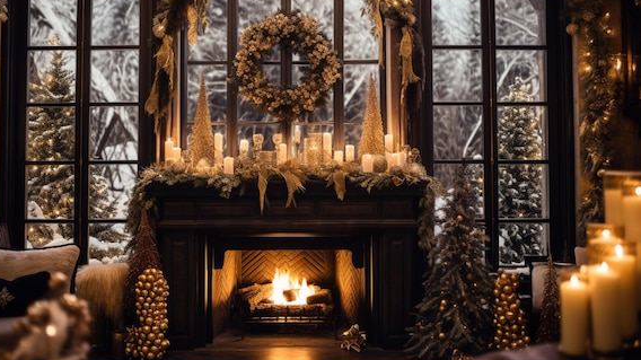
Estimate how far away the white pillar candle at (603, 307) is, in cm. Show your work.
Edge pixels: (603, 262), (607, 353)
Actual size ≈ 20.3 cm
Apparent size = √((607 − 603)² + (353 − 262)²) = 91 px
Focal length ≈ 650 px
Distance = focal length × actual size / apparent size = 650 × 20.3 / 91 = 145.0 cm
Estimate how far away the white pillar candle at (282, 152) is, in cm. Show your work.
Edge pixels: (282, 142), (282, 164)
Actual size ≈ 16.7 cm
Apparent size = 164 − 142 = 22 px
Distance = focal length × actual size / apparent size = 650 × 16.7 / 22 = 493.4 cm
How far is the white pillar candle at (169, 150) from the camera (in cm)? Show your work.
Edge pixels: (169, 138), (169, 161)
Actual size ≈ 18.5 cm
Apparent size = 161 − 138 = 23 px
Distance = focal length × actual size / apparent size = 650 × 18.5 / 23 = 522.8 cm
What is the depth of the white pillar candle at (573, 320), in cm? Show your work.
Edge pixels: (574, 274), (573, 355)
Actual size ≈ 18.6 cm
Apparent size = √((574 − 573)² + (355 − 274)²) = 81 px
Distance = focal length × actual size / apparent size = 650 × 18.6 / 81 = 149.3 cm
